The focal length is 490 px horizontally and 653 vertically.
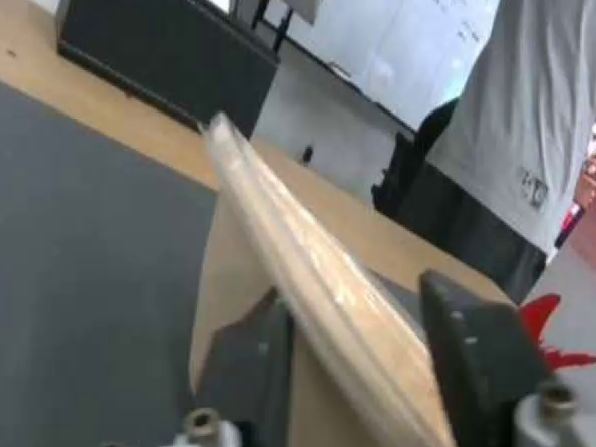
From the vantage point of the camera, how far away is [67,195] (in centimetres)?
28.9

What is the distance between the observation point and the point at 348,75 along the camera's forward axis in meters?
2.746

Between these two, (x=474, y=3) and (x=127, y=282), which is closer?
(x=127, y=282)

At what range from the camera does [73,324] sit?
0.212 meters

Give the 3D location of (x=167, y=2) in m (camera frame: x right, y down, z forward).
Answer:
(-0.123, -0.157, 0.482)

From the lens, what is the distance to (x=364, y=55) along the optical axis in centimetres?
272.9

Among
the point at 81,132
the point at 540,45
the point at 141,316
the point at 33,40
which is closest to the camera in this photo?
the point at 141,316

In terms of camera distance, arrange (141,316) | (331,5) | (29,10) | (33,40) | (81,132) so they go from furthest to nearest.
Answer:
(331,5) > (29,10) > (33,40) > (81,132) > (141,316)

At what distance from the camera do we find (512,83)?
1.089 metres

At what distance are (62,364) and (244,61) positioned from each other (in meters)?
0.383

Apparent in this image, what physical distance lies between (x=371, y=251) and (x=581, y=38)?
0.722 meters

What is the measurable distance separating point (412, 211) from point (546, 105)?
33.7 cm

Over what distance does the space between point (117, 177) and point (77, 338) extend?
155 mm

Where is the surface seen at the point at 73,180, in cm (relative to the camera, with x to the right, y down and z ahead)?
(-13.7, -1.9, 30.7)

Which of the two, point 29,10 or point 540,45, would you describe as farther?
point 540,45

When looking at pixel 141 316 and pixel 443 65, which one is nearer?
pixel 141 316

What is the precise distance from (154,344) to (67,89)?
25.0 cm

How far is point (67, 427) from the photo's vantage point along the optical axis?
0.171m

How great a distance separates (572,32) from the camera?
103.3cm

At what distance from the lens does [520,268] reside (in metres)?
1.076

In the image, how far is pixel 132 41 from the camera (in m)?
0.483

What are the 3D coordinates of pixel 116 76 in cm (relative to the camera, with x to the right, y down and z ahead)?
(-17.5, -10.6, 49.1)

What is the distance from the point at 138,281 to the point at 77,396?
0.280 feet
